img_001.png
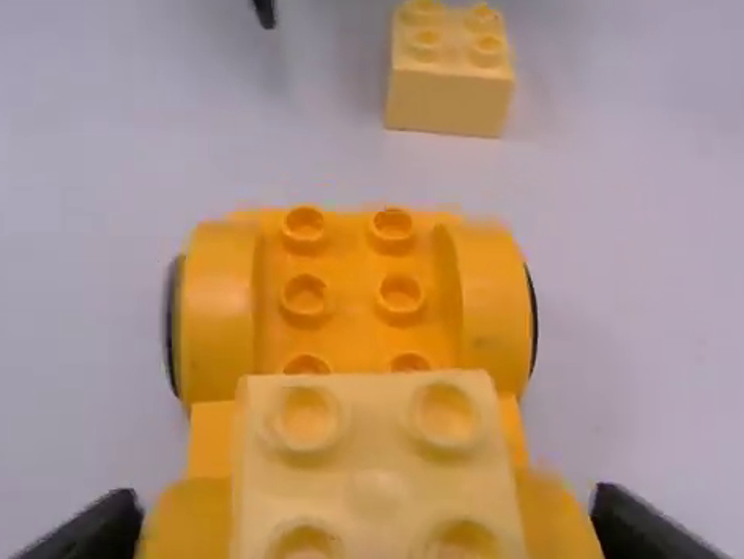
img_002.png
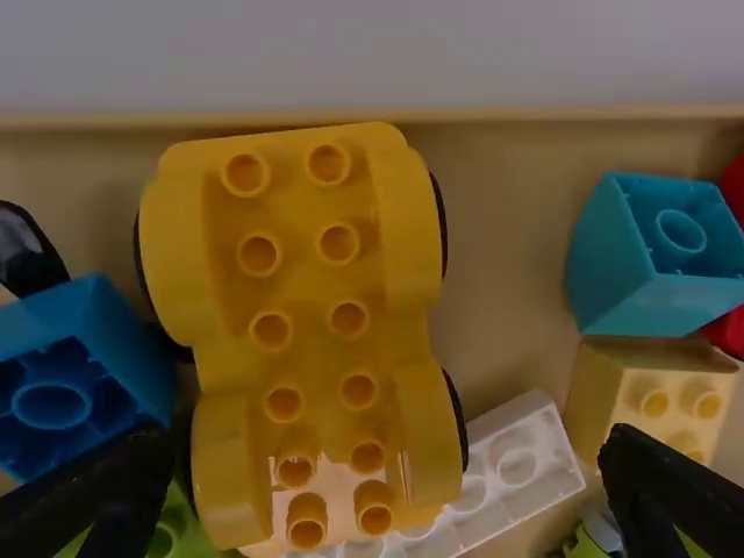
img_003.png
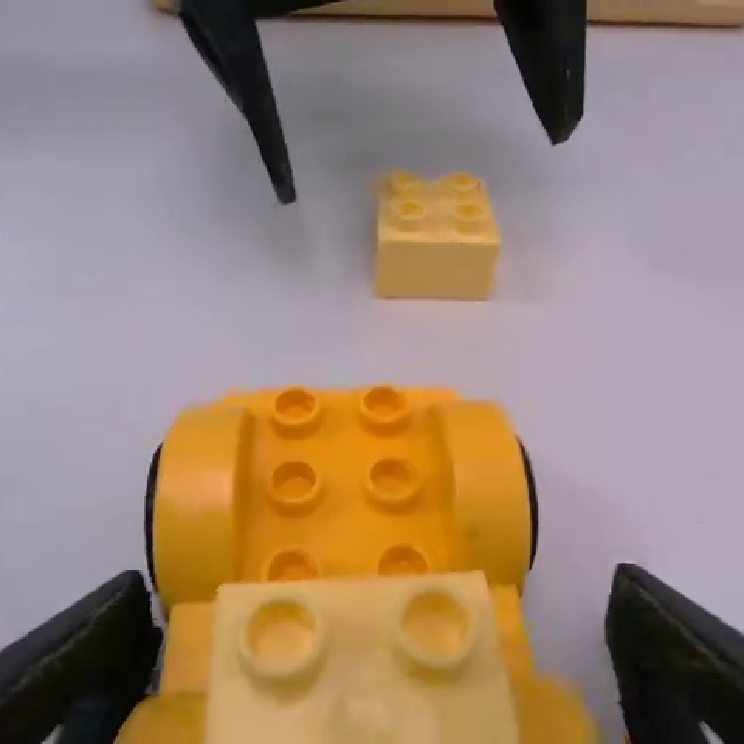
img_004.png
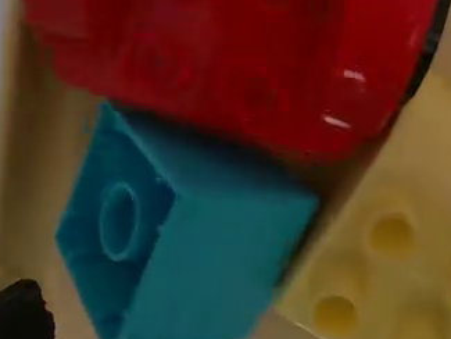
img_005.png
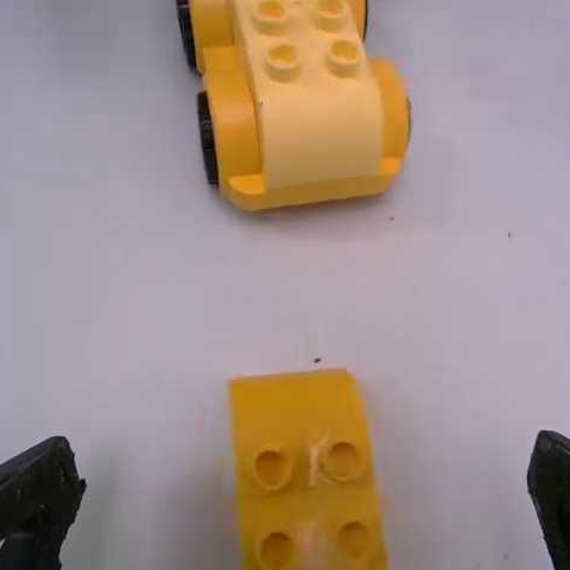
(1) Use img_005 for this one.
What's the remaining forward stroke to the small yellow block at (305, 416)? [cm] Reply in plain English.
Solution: 1.1 centimetres or so.
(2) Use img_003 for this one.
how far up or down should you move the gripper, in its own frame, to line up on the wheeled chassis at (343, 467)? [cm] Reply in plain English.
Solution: Roughly 1.5 centimetres up.
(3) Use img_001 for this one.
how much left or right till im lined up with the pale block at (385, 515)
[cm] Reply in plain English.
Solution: Just about 0.2 centimetres right.
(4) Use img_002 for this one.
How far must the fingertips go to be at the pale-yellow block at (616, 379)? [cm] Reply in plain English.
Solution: 6.9 centimetres in a straight line.
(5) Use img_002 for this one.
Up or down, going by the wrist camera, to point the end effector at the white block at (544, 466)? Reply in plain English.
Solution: Down, in the camera frame.
